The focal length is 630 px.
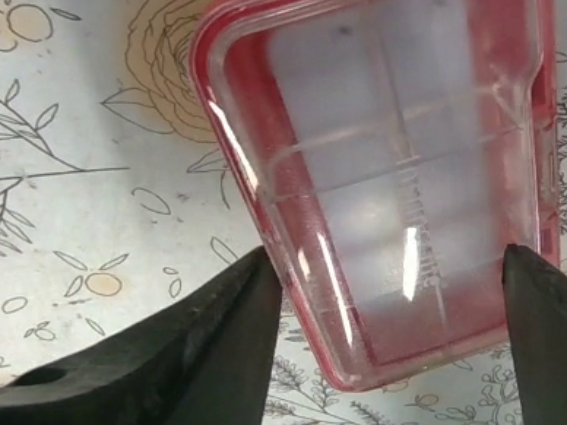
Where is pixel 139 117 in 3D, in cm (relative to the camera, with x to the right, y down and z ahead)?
(-3.1, -2.2, 14.8)

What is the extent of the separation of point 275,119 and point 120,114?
0.04 metres

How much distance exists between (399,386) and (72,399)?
0.17m

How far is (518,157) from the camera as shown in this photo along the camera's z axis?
13.4cm

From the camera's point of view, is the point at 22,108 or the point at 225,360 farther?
the point at 22,108

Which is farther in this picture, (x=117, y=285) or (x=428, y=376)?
(x=428, y=376)

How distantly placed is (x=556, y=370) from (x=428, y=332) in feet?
0.22

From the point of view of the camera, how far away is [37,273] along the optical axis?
181 millimetres

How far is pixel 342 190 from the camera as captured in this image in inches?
5.33

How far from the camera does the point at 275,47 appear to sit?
0.385 feet

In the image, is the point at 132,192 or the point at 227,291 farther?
the point at 132,192

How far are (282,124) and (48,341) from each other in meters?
0.11

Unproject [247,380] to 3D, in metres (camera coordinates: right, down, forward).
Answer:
(-0.006, 0.030, 0.118)

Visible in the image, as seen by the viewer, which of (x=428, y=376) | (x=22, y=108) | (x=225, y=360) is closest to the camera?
(x=225, y=360)

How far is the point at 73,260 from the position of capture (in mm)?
178

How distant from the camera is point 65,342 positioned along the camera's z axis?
0.20 m

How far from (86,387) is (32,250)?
4.40 inches

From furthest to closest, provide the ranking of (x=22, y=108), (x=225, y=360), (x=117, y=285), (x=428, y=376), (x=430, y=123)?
1. (x=428, y=376)
2. (x=117, y=285)
3. (x=22, y=108)
4. (x=430, y=123)
5. (x=225, y=360)

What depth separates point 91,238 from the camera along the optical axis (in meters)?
0.17

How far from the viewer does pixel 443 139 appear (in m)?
0.13

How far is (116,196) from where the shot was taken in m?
0.16

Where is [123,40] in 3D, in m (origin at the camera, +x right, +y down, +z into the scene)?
(-0.032, -0.036, 0.136)
